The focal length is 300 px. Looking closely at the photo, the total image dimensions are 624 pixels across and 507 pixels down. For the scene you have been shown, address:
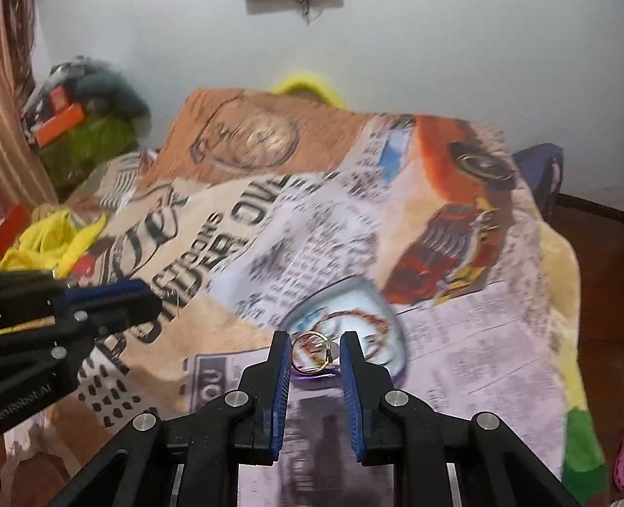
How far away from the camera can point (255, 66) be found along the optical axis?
1.173 metres

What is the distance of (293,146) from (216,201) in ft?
0.765

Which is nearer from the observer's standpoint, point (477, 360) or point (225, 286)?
point (477, 360)

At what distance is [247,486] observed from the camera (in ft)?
0.500

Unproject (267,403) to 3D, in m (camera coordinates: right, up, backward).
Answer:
(-0.013, -0.043, -0.078)

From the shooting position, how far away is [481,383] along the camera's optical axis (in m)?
0.193

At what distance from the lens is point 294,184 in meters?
0.354

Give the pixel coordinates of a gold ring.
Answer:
(312, 353)

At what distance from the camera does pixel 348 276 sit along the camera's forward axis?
0.916ft

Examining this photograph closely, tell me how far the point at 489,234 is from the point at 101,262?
498 mm

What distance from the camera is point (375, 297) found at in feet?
0.773

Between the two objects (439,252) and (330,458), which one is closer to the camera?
(330,458)

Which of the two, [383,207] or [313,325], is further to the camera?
[383,207]

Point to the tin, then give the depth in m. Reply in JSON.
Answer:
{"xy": [383, 334], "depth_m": 0.218}

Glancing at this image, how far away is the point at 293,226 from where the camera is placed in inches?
12.04

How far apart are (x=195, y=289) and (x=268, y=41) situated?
1270mm

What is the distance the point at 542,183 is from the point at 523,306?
1.096 meters

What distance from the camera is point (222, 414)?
69 millimetres

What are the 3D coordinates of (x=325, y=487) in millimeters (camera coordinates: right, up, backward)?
(9, -149, -149)
